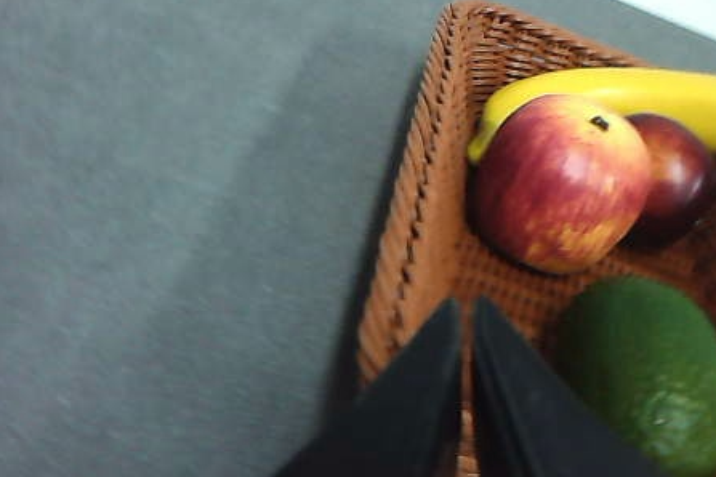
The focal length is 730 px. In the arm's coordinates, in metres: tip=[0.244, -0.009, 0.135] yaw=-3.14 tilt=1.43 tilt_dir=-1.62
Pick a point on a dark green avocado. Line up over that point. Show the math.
Dark green avocado: pixel (647, 378)
Going straight down, the gripper lands: below the picture
Offset right in the picture: about 0.080 m
Offset up in the picture: about 0.063 m
Picture right, in the arm's axes = (cos(yaw), sin(yaw)) = (cos(-3.14), sin(-3.14)) = (-1.000, -0.002)
Picture up, in the arm's axes = (-sin(yaw), cos(yaw)) = (0.002, -1.000)
Move = offset right * picture right + offset up * picture up = 0.080 * (-1.000, -0.002) + 0.063 * (0.002, -1.000) = (-0.080, -0.063) m
New position = tip + move = (0.244, -0.009) + (-0.080, -0.063) = (0.164, -0.072) m
Length of the move = sqrt((-0.080)^2 + (-0.063)^2) = 0.102 m
Already lined up (within 0.02 m)? 0.102 >= 0.02, so no
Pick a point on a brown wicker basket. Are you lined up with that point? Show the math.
Brown wicker basket: pixel (425, 176)
Going straight down, the gripper lands: below the picture
Offset right in the picture: about 0.002 m
Offset up in the picture: about 0.119 m
Picture right, in the arm's axes = (cos(yaw), sin(yaw)) = (cos(-3.14), sin(-3.14)) = (-1.000, -0.002)
Picture up, in the arm's axes = (-sin(yaw), cos(yaw)) = (0.002, -1.000)
Move = offset right * picture right + offset up * picture up = 0.002 * (-1.000, -0.002) + 0.119 * (0.002, -1.000) = (-0.002, -0.119) m
New position = tip + move = (0.244, -0.009) + (-0.002, -0.119) = (0.242, -0.128) m
Length of the move = sqrt((-0.002)^2 + (-0.119)^2) = 0.119 m
Lined up (within 0.02 m)? 0.119 >= 0.02, so no
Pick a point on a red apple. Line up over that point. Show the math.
Red apple: pixel (563, 180)
Going straight down, the gripper lands: below the picture
Offset right in the picture: about 0.057 m
Offset up in the picture: about 0.148 m
Picture right, in the arm's axes = (cos(yaw), sin(yaw)) = (cos(-3.14), sin(-3.14)) = (-1.000, -0.002)
Picture up, in the arm's axes = (-sin(yaw), cos(yaw)) = (0.002, -1.000)
Move = offset right * picture right + offset up * picture up = 0.057 * (-1.000, -0.002) + 0.148 * (0.002, -1.000) = (-0.057, -0.148) m
New position = tip + move = (0.244, -0.009) + (-0.057, -0.148) = (0.187, -0.157) m
Length of the move = sqrt((-0.057)^2 + (-0.148)^2) = 0.159 m
Already lined up (within 0.02 m)? 0.159 >= 0.02, so no
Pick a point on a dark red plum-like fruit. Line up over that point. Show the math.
Dark red plum-like fruit: pixel (678, 176)
Going straight down, the gripper lands: below the picture
Offset right in the picture: about 0.124 m
Offset up in the picture: about 0.196 m
Picture right, in the arm's axes = (cos(yaw), sin(yaw)) = (cos(-3.14), sin(-3.14)) = (-1.000, -0.002)
Picture up, in the arm's axes = (-sin(yaw), cos(yaw)) = (0.002, -1.000)
Move = offset right * picture right + offset up * picture up = 0.124 * (-1.000, -0.002) + 0.196 * (0.002, -1.000) = (-0.124, -0.196) m
New position = tip + move = (0.244, -0.009) + (-0.124, -0.196) = (0.120, -0.205) m
Length of the move = sqrt((-0.124)^2 + (-0.196)^2) = 0.232 m
Already lined up (within 0.02 m)? 0.232 >= 0.02, so no
